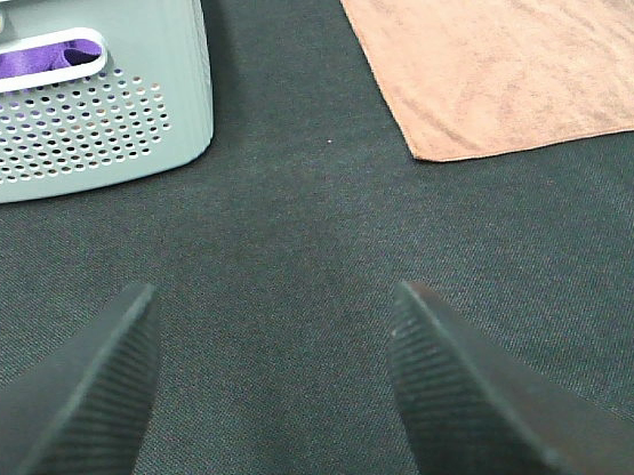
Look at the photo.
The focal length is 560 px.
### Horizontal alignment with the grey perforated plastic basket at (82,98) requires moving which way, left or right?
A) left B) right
A) left

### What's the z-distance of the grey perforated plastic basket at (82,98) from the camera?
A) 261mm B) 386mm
B) 386mm

